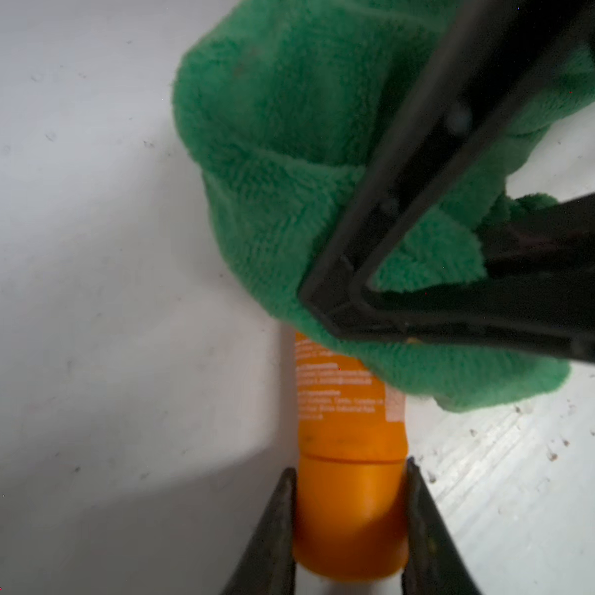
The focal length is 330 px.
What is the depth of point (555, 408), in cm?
11.2
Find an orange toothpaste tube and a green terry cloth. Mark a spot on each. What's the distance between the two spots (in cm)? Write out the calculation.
Orange toothpaste tube: pixel (349, 544), depth ≈ 7.8 cm
Green terry cloth: pixel (293, 85), depth ≈ 7.4 cm
Difference in the image plane ≈ 9.9 cm
Depth difference = 7.8 - 7.4 = 0.4 cm
Straight-line distance = √(difference in the image plane² + depth difference²) = √(9.9² + 0.4²) = 9.9 cm
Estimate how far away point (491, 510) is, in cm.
10.2
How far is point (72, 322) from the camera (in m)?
0.100
